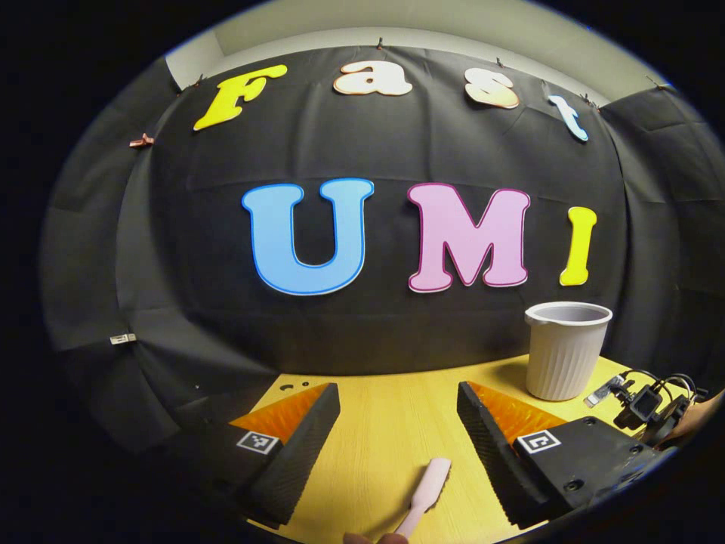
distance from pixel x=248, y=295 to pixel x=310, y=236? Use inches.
9.2
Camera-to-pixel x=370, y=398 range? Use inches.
21.0
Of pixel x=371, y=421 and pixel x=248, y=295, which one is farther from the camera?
pixel x=248, y=295
